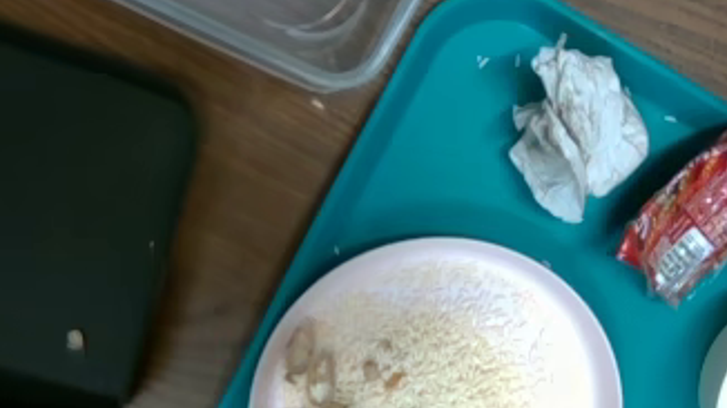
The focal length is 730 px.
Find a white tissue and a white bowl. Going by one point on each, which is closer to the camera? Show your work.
White tissue: at (580, 150), depth ≈ 32.8 cm
White bowl: at (560, 315), depth ≈ 36.6 cm
Compare the depths: 32.8 < 36.6
Closer: white tissue
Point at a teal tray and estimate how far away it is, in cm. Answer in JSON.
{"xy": [427, 183], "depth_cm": 35.8}
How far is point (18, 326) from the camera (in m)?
0.345
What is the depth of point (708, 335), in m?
0.391
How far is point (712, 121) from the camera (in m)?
0.365
